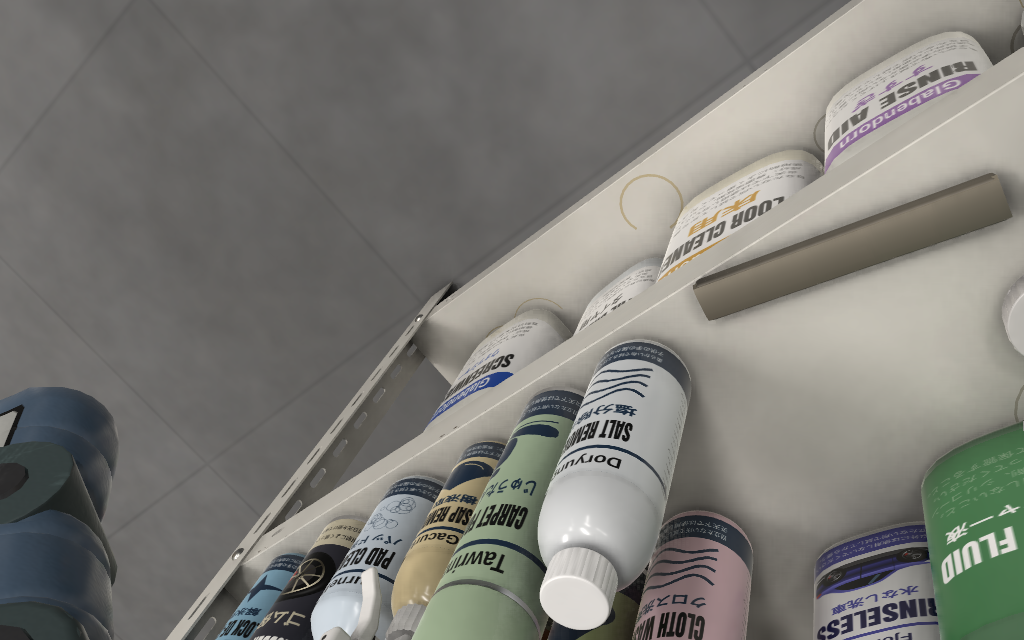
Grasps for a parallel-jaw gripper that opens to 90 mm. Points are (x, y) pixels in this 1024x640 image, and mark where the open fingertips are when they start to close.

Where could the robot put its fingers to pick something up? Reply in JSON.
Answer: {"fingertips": [[824, 210], [857, 284]]}

